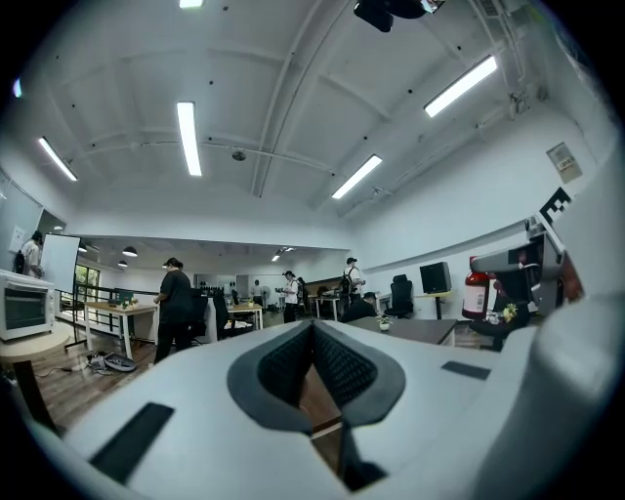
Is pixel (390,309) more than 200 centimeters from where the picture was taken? Yes
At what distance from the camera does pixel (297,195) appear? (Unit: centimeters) 378.8 centimeters
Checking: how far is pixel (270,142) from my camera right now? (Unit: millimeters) 2208 millimeters
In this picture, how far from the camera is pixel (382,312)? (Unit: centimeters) 300.4 centimeters
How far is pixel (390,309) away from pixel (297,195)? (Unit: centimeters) 360.0 centimeters
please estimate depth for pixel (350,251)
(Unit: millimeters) 4508 millimeters
